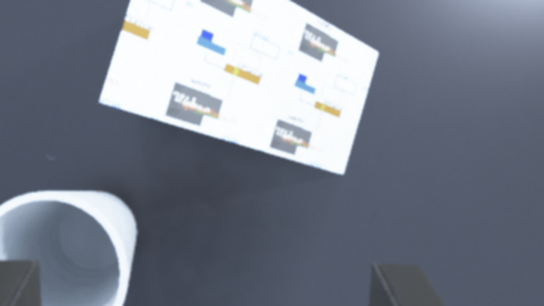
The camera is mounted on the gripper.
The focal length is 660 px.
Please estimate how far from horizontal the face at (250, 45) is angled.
~45°
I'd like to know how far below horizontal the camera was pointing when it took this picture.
~85°
